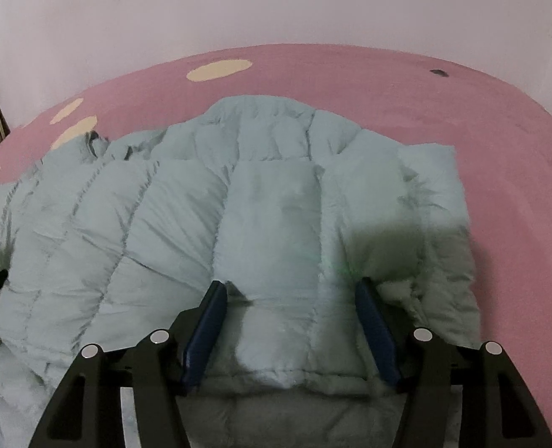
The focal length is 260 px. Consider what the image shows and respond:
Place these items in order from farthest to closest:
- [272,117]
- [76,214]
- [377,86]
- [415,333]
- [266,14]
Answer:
[266,14] → [377,86] → [272,117] → [76,214] → [415,333]

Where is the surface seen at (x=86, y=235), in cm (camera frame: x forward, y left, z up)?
(13.5, 12.6, -0.8)

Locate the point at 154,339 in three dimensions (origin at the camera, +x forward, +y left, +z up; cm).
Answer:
(6.8, 3.8, -3.6)

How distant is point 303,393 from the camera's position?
8.1 centimetres

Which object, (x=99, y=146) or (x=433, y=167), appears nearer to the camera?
(x=433, y=167)

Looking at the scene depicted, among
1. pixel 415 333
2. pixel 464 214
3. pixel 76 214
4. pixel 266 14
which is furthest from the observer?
pixel 266 14

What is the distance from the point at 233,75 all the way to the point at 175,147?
21.9 cm

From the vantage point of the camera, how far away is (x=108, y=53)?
442 mm

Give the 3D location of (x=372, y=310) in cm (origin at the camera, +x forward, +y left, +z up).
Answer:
(8.4, -3.4, -3.1)

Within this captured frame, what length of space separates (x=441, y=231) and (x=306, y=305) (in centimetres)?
7.6

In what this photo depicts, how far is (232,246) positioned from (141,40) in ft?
2.025

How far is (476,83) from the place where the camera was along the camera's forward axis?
337 mm

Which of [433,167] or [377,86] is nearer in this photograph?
[433,167]

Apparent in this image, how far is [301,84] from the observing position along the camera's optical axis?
0.296 m

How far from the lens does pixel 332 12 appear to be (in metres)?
0.378

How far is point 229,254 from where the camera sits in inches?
4.82

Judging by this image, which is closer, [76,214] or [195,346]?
[195,346]

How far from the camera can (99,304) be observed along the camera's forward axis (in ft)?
0.356

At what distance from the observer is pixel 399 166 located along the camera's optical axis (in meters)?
0.131

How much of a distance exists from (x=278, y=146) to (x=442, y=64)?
51.0cm

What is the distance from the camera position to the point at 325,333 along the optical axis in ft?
0.313

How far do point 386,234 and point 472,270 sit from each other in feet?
0.161

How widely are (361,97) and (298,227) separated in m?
0.230
